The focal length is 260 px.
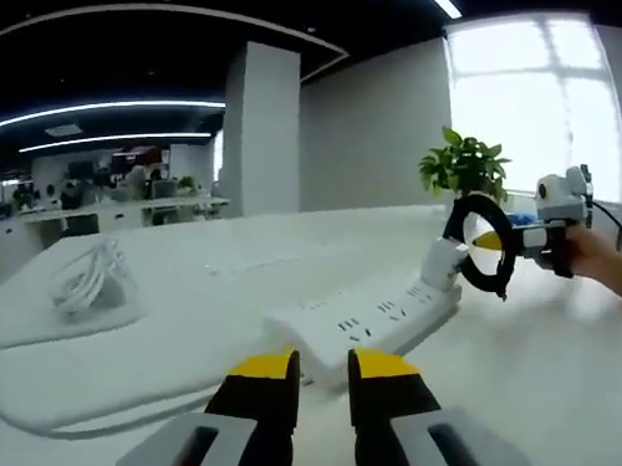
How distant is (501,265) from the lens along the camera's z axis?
18.1 centimetres

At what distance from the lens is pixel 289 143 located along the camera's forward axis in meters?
2.782

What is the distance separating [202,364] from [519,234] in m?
0.358

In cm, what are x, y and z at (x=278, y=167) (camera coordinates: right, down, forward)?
(-35.7, -70.9, 276.4)

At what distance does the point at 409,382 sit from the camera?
76mm

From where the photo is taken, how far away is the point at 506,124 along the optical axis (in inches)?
61.48

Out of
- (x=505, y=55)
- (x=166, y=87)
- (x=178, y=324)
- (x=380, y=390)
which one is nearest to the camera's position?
(x=380, y=390)

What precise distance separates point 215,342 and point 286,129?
2815 millimetres

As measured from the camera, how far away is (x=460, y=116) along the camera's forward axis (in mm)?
1904

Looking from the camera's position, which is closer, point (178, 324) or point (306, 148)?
point (178, 324)

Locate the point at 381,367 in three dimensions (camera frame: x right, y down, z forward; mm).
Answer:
(27, 52, 89)

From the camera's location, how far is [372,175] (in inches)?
112.57

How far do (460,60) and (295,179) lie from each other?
218.7cm

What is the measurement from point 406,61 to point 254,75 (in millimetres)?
1634

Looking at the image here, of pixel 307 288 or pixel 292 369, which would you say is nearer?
pixel 292 369

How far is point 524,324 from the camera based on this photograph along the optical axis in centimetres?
18.4

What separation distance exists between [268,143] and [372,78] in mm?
1449

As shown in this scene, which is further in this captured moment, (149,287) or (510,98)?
(510,98)

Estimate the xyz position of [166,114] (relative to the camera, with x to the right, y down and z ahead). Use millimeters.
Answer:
(-2975, -2383, 4377)

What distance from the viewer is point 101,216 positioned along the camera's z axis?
62.90 inches

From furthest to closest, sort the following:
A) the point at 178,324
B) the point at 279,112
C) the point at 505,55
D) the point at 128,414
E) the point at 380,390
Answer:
the point at 279,112 → the point at 505,55 → the point at 178,324 → the point at 128,414 → the point at 380,390

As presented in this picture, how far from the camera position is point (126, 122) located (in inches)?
155.52

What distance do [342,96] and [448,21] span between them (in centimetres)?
170.3
